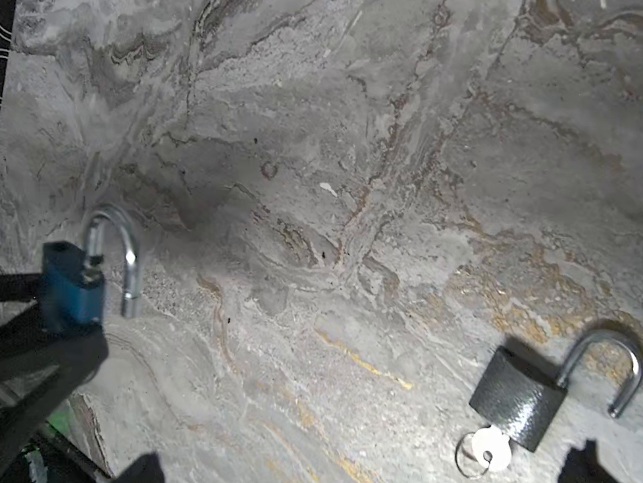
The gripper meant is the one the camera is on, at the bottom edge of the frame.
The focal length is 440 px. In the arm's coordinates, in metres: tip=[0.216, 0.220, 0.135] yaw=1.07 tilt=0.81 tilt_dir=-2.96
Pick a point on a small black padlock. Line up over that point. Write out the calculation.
Small black padlock: at (518, 395)
Going straight down, the gripper lands at: (504, 383)
Offset right in the image ≈ 0.006 m
Offset up in the image ≈ -0.004 m
Image right, in the arm's axes = (cos(yaw), sin(yaw)) = (cos(1.07), sin(1.07)) = (0.480, 0.877)
Image up, in the arm's axes = (-sin(yaw), cos(yaw)) = (-0.877, 0.480)
Move = offset right * image right + offset up * image up = 0.006 * (0.480, 0.877) + (-0.004) * (-0.877, 0.480) = (0.006, 0.003) m
Goal = tip + move = (0.216, 0.220) + (0.006, 0.003) = (0.222, 0.223) m
Distance to move = sqrt(0.006^2 + 0.003^2) = 0.007 m
Already lined up (within 0.02 m)? 0.007 < 0.02, so yes
